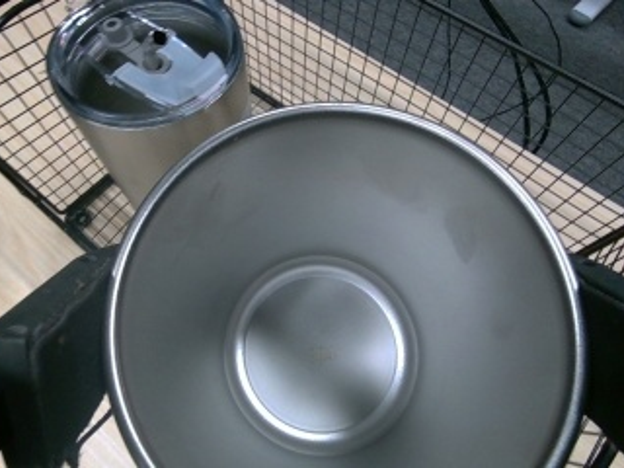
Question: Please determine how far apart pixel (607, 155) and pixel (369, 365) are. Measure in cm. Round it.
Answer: approx 136 centimeters

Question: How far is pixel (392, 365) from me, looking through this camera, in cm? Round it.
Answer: Approximately 10 centimeters.

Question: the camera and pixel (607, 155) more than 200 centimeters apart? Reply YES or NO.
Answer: NO

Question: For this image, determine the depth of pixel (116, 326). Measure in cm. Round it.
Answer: The depth is 7 centimeters.

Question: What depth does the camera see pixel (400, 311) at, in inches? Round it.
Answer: Roughly 4 inches.

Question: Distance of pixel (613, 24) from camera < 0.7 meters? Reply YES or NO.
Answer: NO

